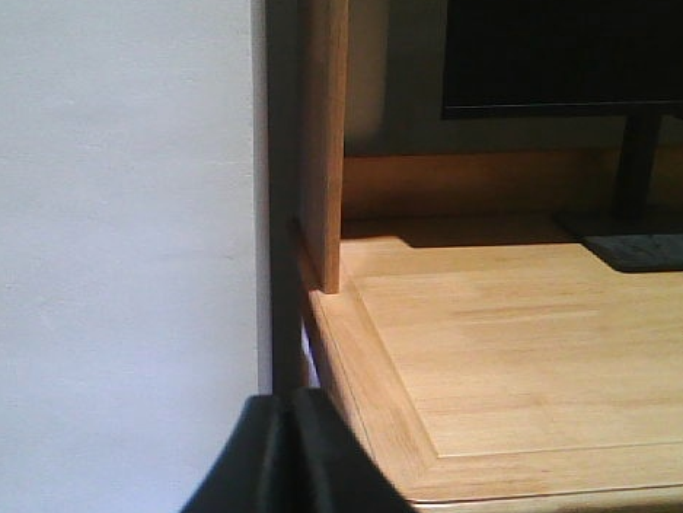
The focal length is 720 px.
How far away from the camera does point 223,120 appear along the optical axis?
64.3 centimetres

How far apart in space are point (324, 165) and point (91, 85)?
223 mm

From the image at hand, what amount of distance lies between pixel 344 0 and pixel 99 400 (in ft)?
1.500

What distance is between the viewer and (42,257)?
665 mm

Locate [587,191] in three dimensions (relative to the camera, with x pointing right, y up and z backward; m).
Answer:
(0.316, 0.084, -0.969)

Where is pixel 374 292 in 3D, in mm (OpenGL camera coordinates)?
(33, -36, -726)

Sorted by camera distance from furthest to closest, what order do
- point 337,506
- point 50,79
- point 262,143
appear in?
point 262,143
point 50,79
point 337,506

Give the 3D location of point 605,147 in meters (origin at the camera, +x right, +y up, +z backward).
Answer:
(0.332, 0.137, -0.952)

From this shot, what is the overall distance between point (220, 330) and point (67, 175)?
0.211 m

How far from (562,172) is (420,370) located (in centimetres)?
47.6

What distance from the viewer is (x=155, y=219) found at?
668mm

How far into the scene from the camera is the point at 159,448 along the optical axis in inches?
29.82

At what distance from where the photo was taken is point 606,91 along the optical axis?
75.3 cm

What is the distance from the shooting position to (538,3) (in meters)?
0.712

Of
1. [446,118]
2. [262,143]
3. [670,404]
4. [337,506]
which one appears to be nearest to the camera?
[337,506]

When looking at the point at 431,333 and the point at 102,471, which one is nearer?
the point at 431,333

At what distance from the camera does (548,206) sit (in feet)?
3.173

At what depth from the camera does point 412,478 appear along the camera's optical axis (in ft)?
1.518

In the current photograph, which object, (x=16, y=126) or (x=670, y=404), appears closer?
(x=670, y=404)

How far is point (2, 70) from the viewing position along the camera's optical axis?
0.598m

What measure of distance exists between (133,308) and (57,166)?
0.155 meters

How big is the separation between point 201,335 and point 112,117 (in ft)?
0.761

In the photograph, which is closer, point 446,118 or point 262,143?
point 262,143
